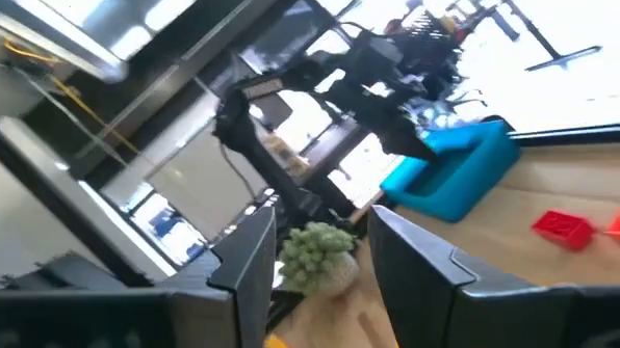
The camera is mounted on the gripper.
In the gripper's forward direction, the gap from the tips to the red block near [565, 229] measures 21.2 centimetres.
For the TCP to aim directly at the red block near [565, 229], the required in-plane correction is 27.8 centimetres right and 13.5 centimetres down.
